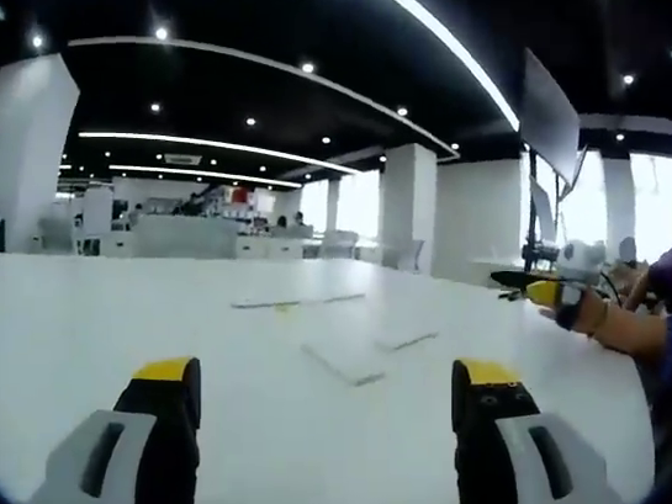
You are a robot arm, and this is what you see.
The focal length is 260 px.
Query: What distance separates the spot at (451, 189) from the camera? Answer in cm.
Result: 505.1 centimeters.
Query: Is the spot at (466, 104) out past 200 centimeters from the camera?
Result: Yes.
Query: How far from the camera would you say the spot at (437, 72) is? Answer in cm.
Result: 247.1 centimeters.
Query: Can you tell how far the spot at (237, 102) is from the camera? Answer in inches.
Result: 126.1 inches.
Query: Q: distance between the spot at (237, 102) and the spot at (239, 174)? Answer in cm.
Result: 262.1 centimeters.
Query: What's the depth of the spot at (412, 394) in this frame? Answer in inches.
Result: 8.5 inches.
